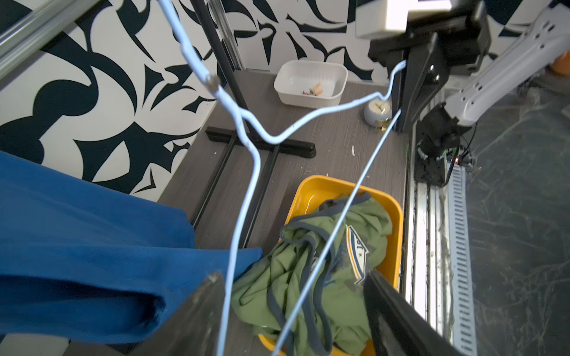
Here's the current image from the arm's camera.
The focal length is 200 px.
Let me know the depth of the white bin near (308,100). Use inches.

26.5

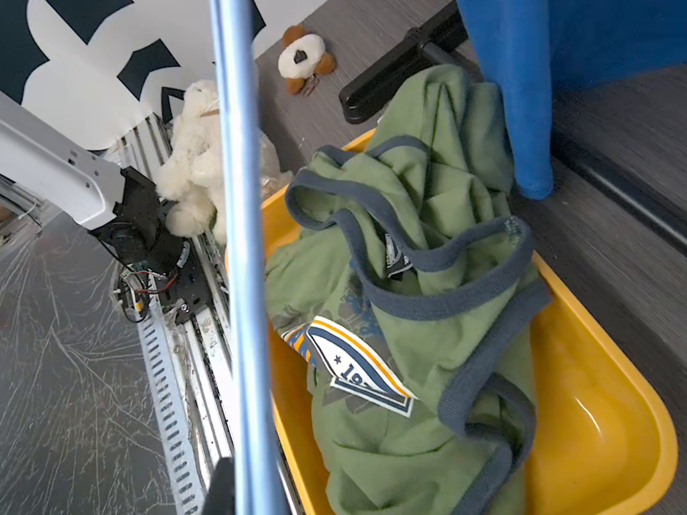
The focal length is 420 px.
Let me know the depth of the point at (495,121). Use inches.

15.9

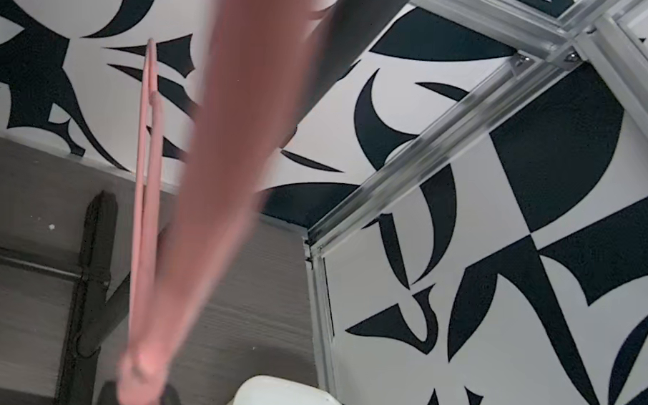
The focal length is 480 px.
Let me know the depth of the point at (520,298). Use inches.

23.4

